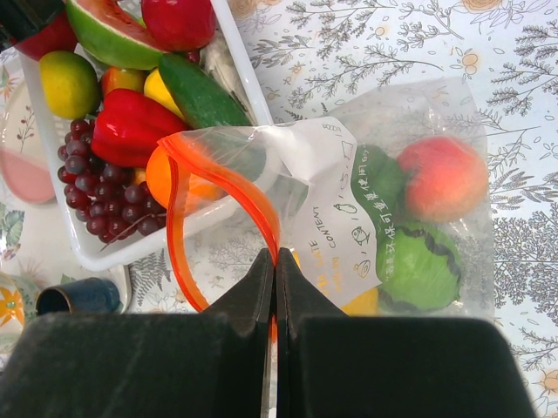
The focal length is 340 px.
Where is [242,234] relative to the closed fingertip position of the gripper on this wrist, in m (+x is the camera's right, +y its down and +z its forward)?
(-0.042, 0.007, 0.263)

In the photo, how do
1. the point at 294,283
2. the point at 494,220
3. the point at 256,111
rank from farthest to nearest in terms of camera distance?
the point at 494,220 > the point at 256,111 > the point at 294,283

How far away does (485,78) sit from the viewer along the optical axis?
318 millimetres

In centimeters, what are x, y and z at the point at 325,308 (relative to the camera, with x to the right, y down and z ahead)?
(1.1, 2.3, 8.2)

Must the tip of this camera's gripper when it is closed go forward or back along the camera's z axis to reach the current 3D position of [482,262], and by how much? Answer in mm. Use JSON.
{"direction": "forward", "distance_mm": 165}

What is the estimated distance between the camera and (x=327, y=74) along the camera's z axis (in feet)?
1.234

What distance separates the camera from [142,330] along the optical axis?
0.108 feet

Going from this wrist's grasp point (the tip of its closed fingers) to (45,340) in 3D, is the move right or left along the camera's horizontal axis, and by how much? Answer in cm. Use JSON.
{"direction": "left", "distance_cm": 2.1}

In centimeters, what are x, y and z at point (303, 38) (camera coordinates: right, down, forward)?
(2.8, -19.8, 38.7)

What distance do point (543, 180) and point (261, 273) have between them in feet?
1.019

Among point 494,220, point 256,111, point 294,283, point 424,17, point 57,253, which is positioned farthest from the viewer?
point 57,253

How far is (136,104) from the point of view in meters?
0.340

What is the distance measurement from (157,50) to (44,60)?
0.435ft

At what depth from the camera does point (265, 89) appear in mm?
404

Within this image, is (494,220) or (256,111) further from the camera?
(494,220)

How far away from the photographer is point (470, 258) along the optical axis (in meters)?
0.314

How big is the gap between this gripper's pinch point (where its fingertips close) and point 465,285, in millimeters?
244

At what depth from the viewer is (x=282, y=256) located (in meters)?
0.129

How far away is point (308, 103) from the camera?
384mm

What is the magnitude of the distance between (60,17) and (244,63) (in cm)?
23.5

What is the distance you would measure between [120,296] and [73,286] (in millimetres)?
65

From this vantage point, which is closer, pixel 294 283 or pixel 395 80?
pixel 294 283

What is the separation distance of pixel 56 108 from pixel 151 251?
202mm

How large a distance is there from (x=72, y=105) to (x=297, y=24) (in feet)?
0.879

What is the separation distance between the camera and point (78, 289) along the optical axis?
0.428 meters

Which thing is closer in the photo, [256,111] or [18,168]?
[256,111]

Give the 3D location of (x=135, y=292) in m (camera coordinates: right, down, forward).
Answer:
(-0.200, 0.111, 0.475)
